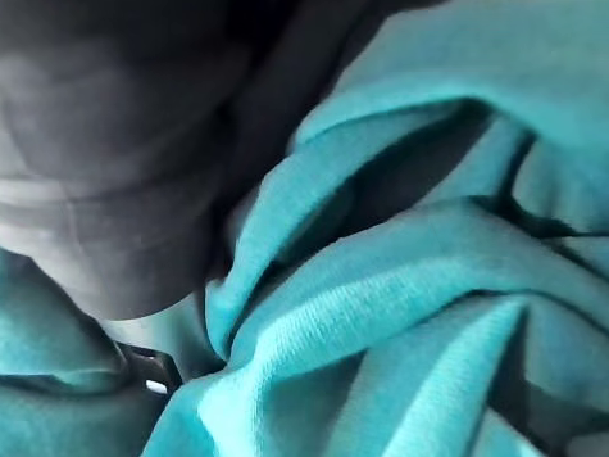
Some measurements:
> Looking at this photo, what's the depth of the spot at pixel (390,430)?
2.4 in
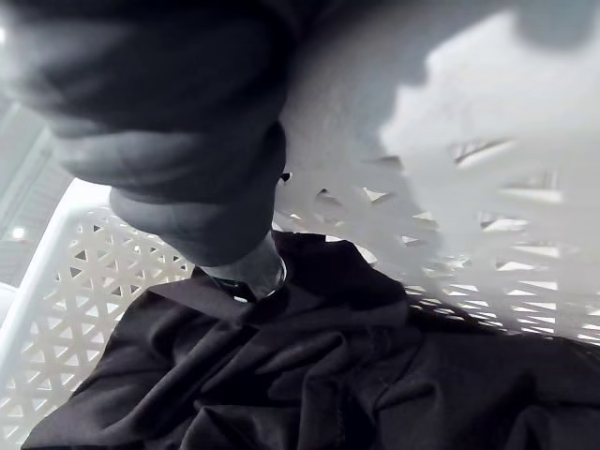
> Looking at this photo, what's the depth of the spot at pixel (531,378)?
5.0 in
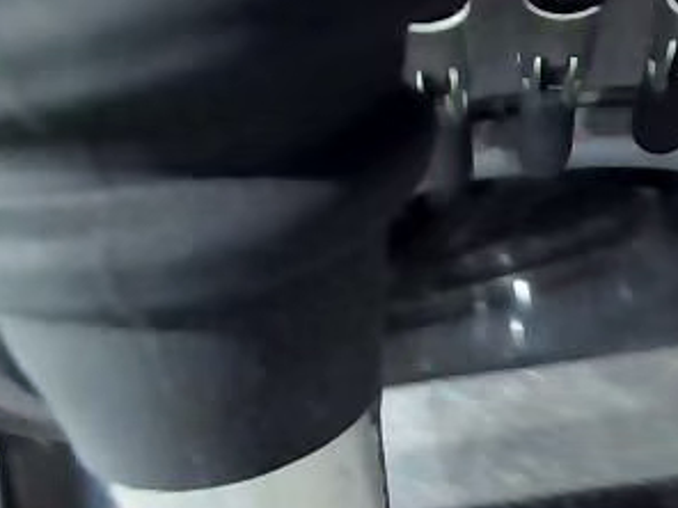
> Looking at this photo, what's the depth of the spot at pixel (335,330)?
2.6 in
